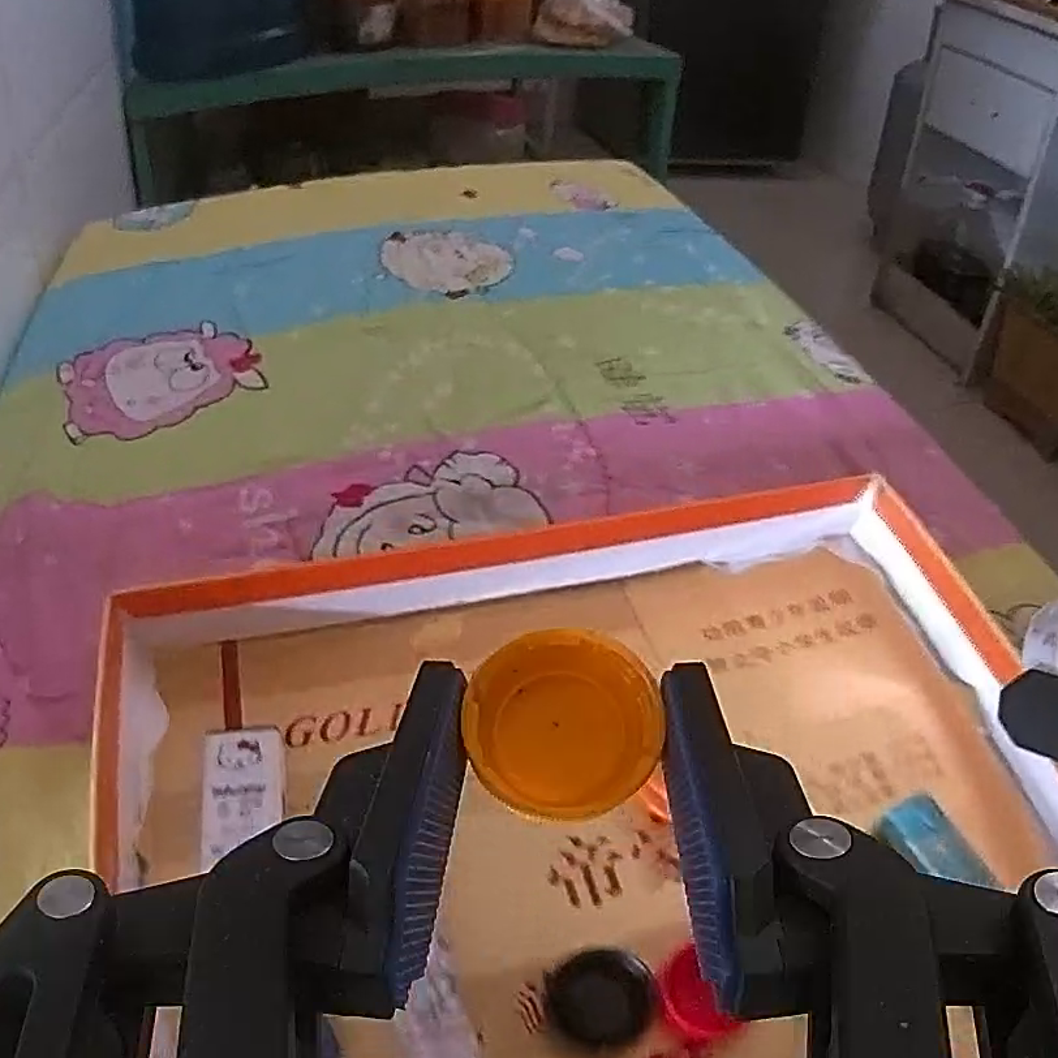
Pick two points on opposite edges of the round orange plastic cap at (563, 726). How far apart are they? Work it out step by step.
Physical size ≈ 3.0 cm
Edge pixels: (563, 629), (563, 820)
Apparent size = 820 - 629 = 191 px
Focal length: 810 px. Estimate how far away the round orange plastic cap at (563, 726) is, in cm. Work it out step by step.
Depth = focal length × physical size / apparent size = 810 × 3.0 / 191 = 12.7 cm
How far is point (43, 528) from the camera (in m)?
0.297
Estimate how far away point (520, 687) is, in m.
0.120
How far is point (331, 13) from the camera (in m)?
0.980
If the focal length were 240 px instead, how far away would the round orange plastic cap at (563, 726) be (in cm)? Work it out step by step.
Depth = focal length × physical size / apparent size = 240 × 3.0 / 191 = 3.8 cm
